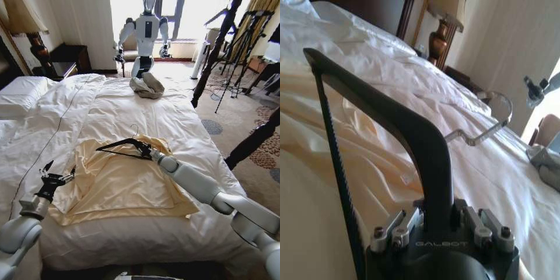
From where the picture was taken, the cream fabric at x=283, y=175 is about 23 cm away.
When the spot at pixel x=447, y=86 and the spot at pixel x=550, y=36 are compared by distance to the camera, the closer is the spot at pixel x=447, y=86.
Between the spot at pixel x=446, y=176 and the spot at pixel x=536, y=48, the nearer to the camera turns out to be the spot at pixel x=446, y=176.
